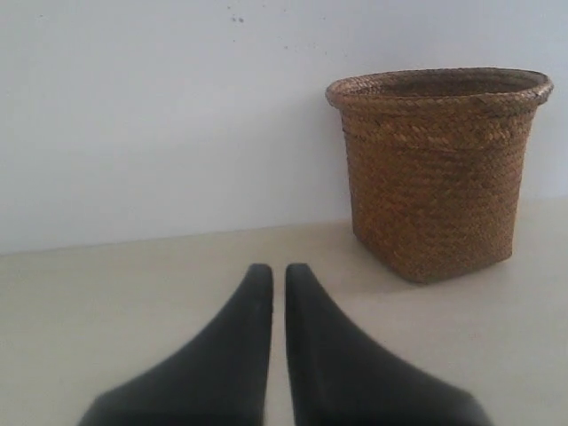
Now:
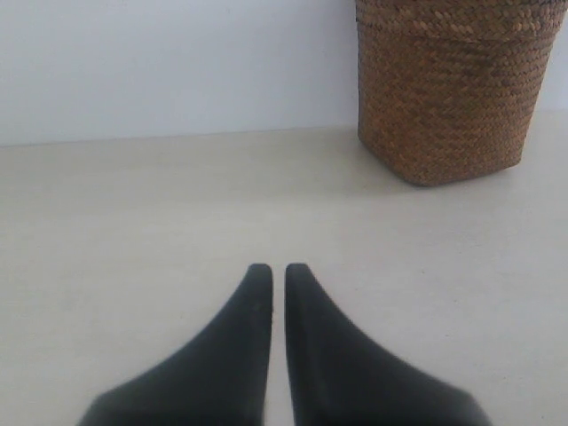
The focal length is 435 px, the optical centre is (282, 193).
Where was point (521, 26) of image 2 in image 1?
[492, 136]
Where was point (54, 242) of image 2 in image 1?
[55, 358]
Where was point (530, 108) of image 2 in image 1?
[513, 206]
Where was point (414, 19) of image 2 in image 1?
[395, 133]
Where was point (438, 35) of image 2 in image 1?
[418, 146]
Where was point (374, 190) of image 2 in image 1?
[371, 289]
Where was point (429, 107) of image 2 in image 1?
[417, 209]
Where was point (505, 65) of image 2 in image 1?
[483, 169]
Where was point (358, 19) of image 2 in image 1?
[344, 130]
